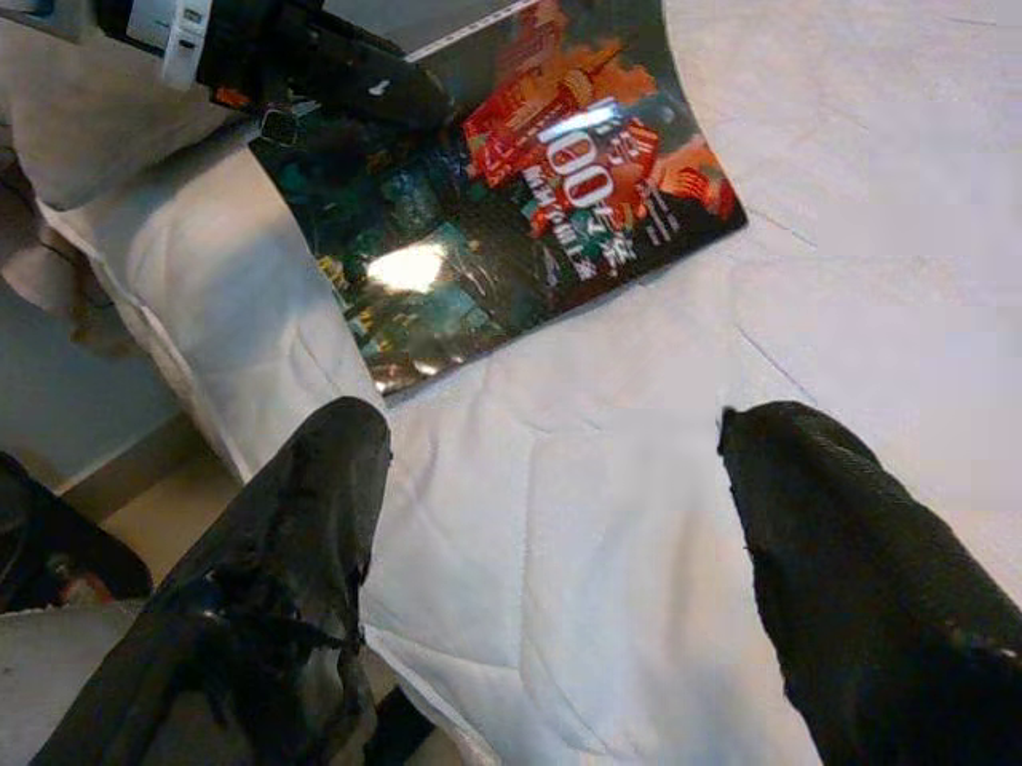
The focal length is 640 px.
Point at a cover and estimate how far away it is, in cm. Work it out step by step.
Position in the image: (572, 176)
Edges: (320, 265), (680, 91)
Apparent size = √((680 − 320)² + (265 − 91)²) = 400 px
True size ≈ 19.6 cm
Distance from the camera = focal length × true size ÷ apparent size = 640 × 19.6 ÷ 400 = 31.4 cm
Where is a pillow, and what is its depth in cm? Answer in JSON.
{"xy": [93, 115], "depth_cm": 34.1}
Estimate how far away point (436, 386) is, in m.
0.29
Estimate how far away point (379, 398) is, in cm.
29.3
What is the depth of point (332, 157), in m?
0.31
